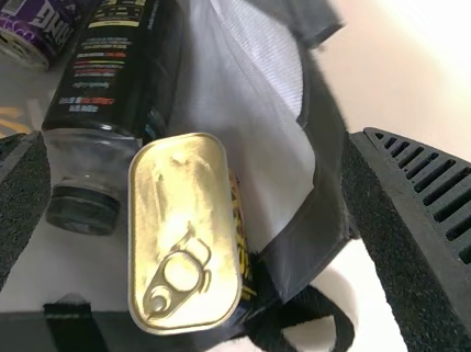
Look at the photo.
- Set the gripper width for the tin: how wide is it in inches? Digits only.
= 2.3
- If you measured from the camera, would the tin or the black bottle be closer?
= tin
- Straight-line distance, the black bottle @ (111, 71) to the tin @ (188, 230) in inches? Digits only.
= 4.1
- How far away does the purple can sit from the point where this was shot in inches? Digits only.
= 12.0
- Quick question, how long is the tin in inches? Digits only.
= 3.9
